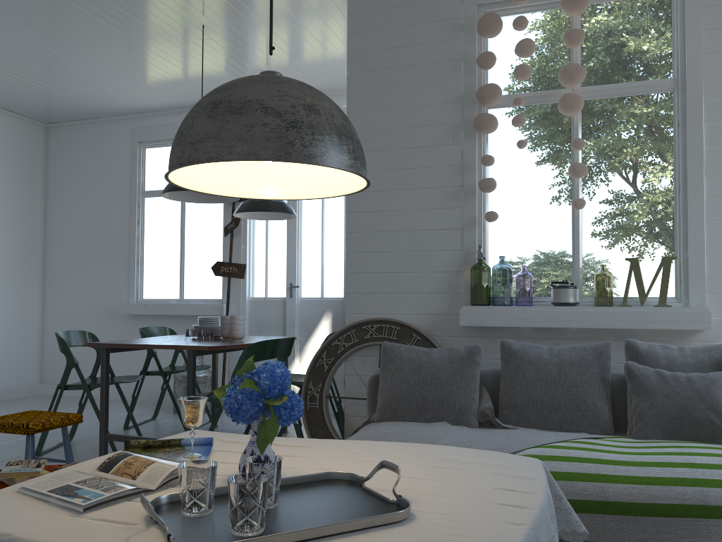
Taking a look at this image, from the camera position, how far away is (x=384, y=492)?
1716 millimetres

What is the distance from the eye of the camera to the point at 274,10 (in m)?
5.22

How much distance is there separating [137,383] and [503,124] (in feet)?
13.6

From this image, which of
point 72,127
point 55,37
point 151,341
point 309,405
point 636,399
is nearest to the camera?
point 636,399

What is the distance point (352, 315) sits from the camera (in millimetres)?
4548

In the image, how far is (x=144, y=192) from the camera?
318 inches

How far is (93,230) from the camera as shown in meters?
8.25

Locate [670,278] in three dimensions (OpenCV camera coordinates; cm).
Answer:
(195, -2, 395)

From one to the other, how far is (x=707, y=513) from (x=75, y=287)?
25.7ft

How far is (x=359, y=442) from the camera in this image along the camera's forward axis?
2.33 metres

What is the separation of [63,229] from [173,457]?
733 cm

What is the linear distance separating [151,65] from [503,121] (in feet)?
12.9

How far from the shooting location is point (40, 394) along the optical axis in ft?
27.6

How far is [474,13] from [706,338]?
8.60ft

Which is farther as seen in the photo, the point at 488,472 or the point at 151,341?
the point at 151,341

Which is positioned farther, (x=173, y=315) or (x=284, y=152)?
(x=173, y=315)

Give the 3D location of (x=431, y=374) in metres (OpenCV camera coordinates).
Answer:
(0.42, 0.54, 3.70)

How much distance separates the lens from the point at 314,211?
7.30 meters

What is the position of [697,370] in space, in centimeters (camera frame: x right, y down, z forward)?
(180, 47, 335)

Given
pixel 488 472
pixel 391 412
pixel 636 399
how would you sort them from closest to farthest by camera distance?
pixel 488 472
pixel 636 399
pixel 391 412

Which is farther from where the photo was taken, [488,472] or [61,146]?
[61,146]

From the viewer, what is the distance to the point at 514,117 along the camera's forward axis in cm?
411

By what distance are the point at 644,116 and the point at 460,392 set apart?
2.15 metres
